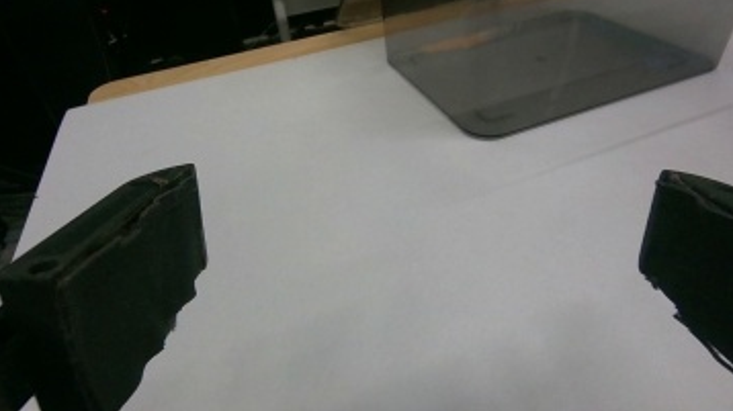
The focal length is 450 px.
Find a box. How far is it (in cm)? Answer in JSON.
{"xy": [523, 48], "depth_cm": 25.8}
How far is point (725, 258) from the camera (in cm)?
6.8
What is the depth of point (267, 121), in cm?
33.4
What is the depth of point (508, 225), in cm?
23.0
